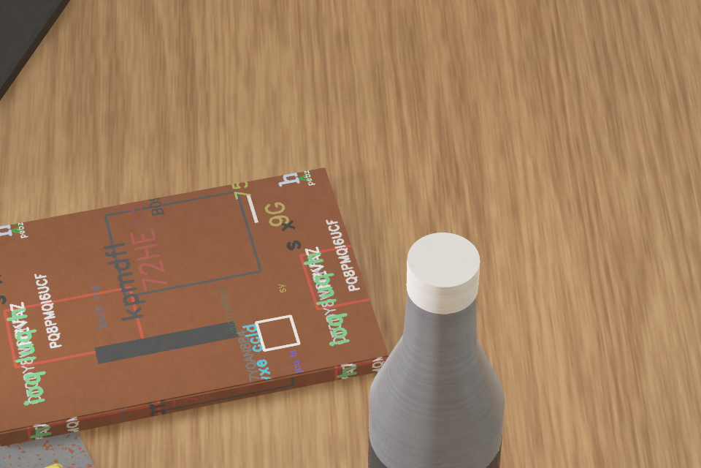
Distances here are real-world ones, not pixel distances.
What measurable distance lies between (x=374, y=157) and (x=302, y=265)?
10.0 cm

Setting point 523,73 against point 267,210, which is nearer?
point 267,210

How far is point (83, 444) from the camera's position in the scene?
1192 millimetres

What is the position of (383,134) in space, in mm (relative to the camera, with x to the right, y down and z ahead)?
(19, -57, 1341)

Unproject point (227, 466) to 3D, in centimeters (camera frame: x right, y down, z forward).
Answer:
(-6.2, 11.7, 118.4)

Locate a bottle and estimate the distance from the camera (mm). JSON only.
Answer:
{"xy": [437, 370], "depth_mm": 998}

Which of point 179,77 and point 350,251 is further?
point 179,77

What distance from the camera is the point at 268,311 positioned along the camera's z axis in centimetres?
123.7

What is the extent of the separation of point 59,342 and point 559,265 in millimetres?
273

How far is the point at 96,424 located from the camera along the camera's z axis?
3.927 ft

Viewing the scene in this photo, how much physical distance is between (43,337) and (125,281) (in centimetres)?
5.6

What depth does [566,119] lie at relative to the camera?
53.12 inches

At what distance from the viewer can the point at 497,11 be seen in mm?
1410

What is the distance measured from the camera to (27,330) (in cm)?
122.8

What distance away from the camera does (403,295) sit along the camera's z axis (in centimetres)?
126.0

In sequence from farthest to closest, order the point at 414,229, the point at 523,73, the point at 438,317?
the point at 523,73, the point at 414,229, the point at 438,317

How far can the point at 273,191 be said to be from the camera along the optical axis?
1294 millimetres

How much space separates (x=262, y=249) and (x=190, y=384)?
98mm
